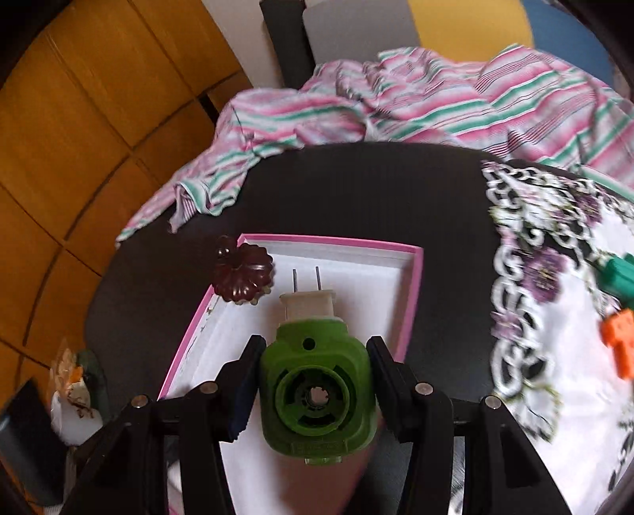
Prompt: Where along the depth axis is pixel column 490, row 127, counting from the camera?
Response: 12.2 in

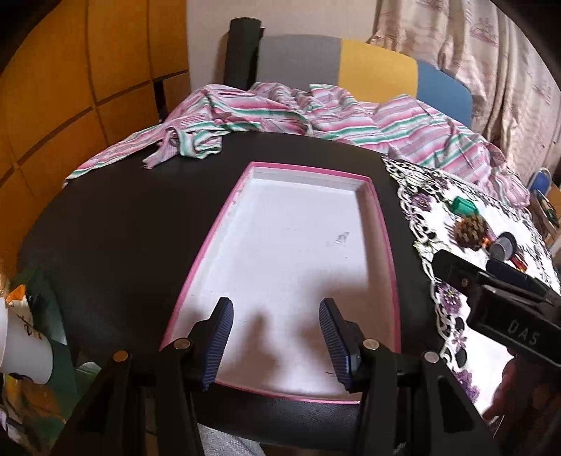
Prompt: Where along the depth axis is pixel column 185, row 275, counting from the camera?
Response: 8.7 in

